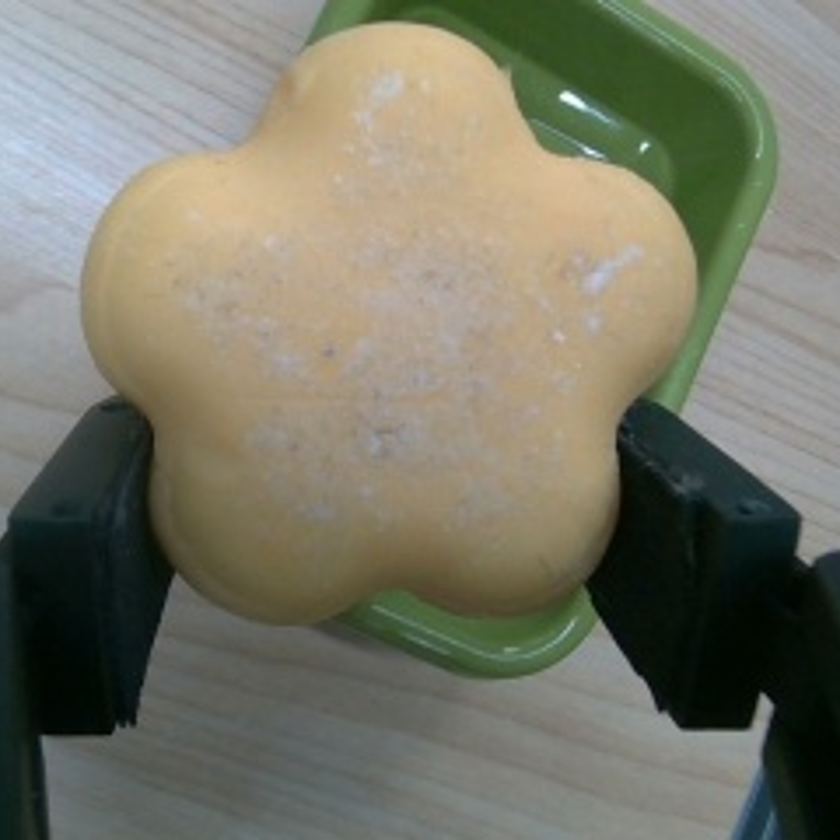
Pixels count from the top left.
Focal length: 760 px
Exceeds 4 centimetres in width: the flower-shaped orange soap? Reply YES or NO.
=> YES
Work out whether the green soap dish or the flower-shaped orange soap is the more distant one. Use a full sentence.
=> Looking at the green soap dish and the flower-shaped orange soap, the one further back is the green soap dish.
